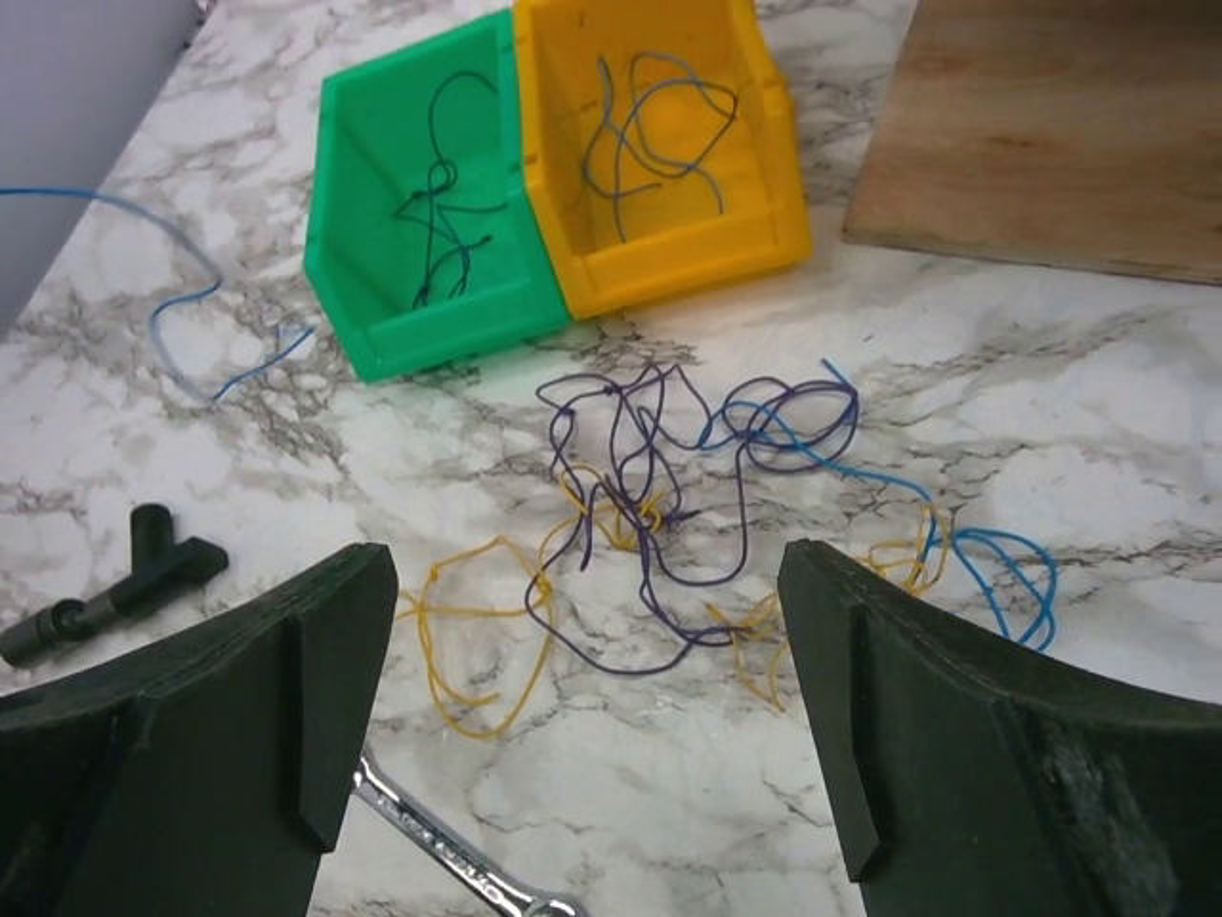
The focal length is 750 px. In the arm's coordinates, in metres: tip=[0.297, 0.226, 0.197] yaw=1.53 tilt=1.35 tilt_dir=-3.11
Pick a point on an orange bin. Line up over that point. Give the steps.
Orange bin: at (676, 77)
Where the gripper would land: (738, 703)
Error right in the picture ≈ -0.003 m
Error up in the picture ≈ 0.345 m
Picture right, in the arm's axes = (cos(yaw), sin(yaw)) = (cos(1.53), sin(1.53)) = (0.041, 0.999)
Picture up, in the arm's axes = (-sin(yaw), cos(yaw)) = (-0.999, 0.041)
Move = error right * picture right + error up * picture up = -0.003 * (0.041, 0.999) + 0.345 * (-0.999, 0.041) = (-0.345, 0.011) m
Goal = tip + move = (0.297, 0.226) + (-0.345, 0.011) = (-0.048, 0.237) m
Distance to move = sqrt((-0.345)^2 + 0.011^2) = 0.345 m
Lined up before moving (within 0.02 m)? 0.345 >= 0.02, so no
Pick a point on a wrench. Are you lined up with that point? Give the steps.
Wrench: at (375, 788)
Where the gripper would land: (738, 703)
Error right in the picture ≈ -0.166 m
Error up in the picture ≈ -0.028 m
Picture right, in the arm's axes = (cos(yaw), sin(yaw)) = (cos(1.53), sin(1.53)) = (0.041, 0.999)
Picture up, in the arm's axes = (-sin(yaw), cos(yaw)) = (-0.999, 0.041)
Move = error right * picture right + error up * picture up = -0.166 * (0.041, 0.999) + (-0.028) * (-0.999, 0.041) = (0.021, -0.167) m
Goal = tip + move = (0.297, 0.226) + (0.021, -0.167) = (0.318, 0.059) m
Distance to move = sqrt(0.021^2 + (-0.167)^2) = 0.168 m
Lined up (within 0.02 m)? 0.168 >= 0.02, so no
